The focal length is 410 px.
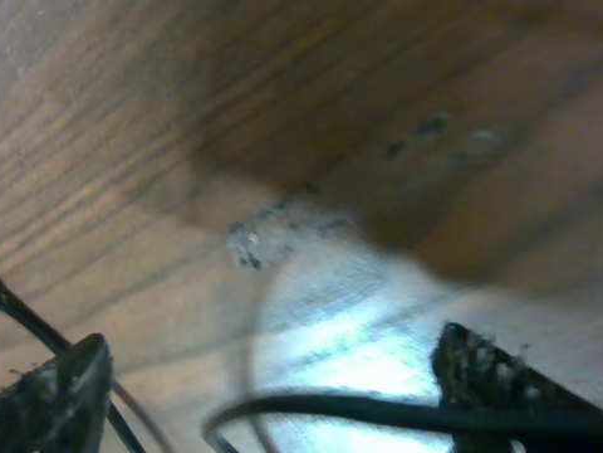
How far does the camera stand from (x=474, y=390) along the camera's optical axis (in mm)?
75

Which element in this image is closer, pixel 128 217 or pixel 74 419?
pixel 74 419

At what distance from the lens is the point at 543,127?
110 mm

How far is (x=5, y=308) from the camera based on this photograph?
0.154m

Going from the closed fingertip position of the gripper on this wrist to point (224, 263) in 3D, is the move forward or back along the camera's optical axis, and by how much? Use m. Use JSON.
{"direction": "forward", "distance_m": 0.039}

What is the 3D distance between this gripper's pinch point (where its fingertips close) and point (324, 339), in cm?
4.1

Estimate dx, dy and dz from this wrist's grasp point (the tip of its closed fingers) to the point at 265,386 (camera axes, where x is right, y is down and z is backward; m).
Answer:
(-0.003, 0.021, -0.045)

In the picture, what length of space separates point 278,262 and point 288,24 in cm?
7.0

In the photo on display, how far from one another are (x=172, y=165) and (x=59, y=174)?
46 mm

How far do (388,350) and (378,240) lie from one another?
0.114 ft

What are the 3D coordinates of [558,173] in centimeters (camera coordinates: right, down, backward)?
(6.6, -1.4, -11.1)

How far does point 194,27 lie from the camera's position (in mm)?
120

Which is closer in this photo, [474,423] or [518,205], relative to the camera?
[474,423]

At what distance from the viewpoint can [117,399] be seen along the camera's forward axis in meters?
0.154

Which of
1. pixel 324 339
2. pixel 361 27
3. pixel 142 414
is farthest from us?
pixel 142 414

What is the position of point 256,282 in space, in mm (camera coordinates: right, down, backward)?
(-15, 18, -133)

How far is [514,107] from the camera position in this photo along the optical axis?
110 mm

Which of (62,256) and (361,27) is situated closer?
(361,27)

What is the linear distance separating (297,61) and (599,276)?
0.328ft

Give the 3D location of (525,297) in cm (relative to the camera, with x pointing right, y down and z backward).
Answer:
(6.2, 2.0, -11.9)

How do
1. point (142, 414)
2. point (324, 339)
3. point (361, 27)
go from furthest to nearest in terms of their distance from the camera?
1. point (142, 414)
2. point (324, 339)
3. point (361, 27)

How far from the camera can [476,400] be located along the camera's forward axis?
7.5 centimetres

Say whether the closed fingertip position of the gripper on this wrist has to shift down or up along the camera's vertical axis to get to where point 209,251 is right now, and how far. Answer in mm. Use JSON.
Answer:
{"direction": "up", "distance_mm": 26}

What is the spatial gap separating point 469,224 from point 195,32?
0.098m

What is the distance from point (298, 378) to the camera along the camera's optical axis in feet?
0.449

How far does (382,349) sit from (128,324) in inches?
3.55

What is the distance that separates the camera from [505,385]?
0.072m
